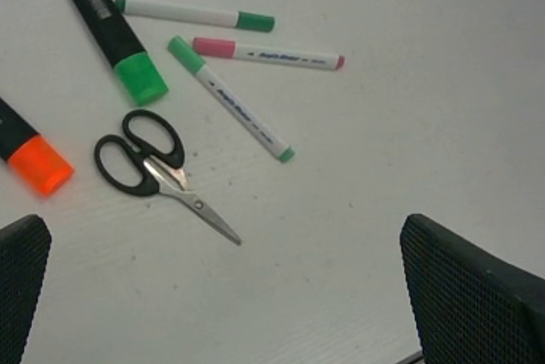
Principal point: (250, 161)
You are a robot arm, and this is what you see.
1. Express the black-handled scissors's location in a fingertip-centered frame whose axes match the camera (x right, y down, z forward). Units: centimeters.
(-5.2, -2.0, 25.2)
